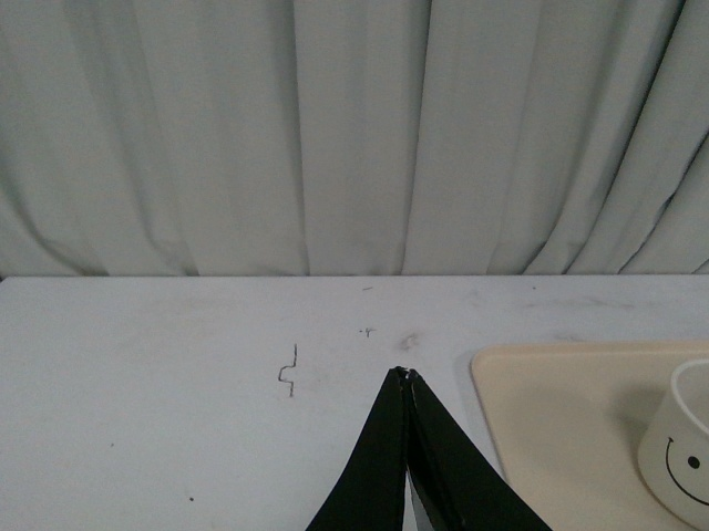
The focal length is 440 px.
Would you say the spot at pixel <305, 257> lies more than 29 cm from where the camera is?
yes
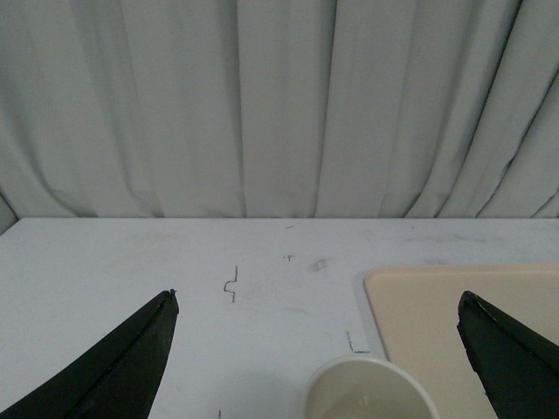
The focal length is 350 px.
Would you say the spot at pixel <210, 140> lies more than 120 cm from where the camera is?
no
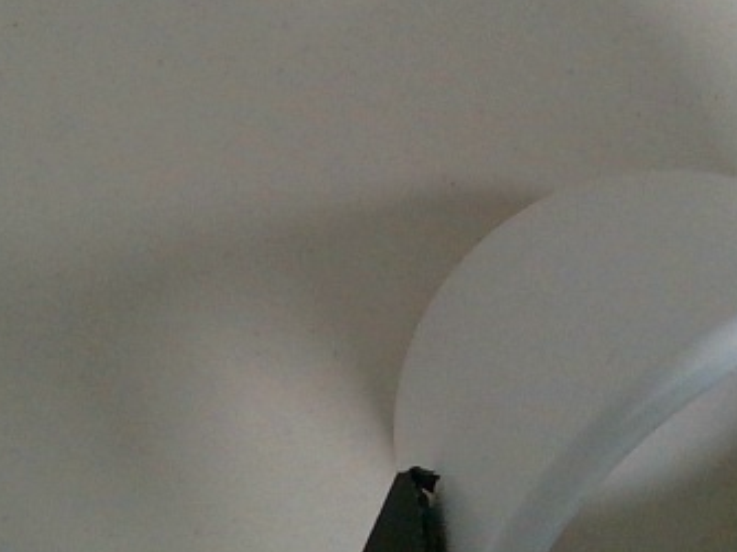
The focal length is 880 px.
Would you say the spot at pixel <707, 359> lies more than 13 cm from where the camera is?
no
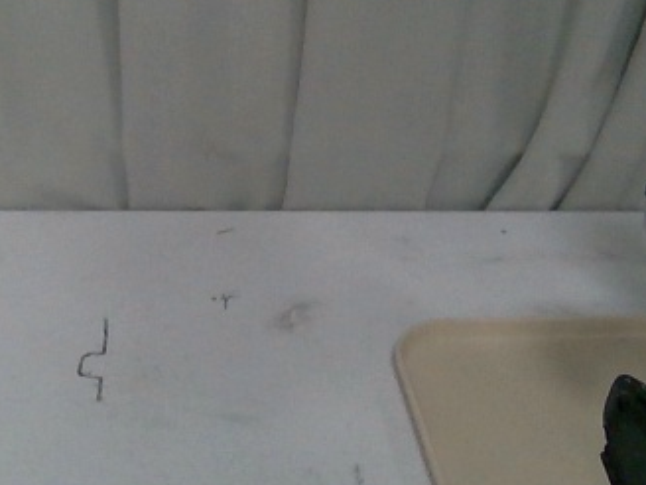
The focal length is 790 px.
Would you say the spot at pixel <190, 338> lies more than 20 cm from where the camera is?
yes
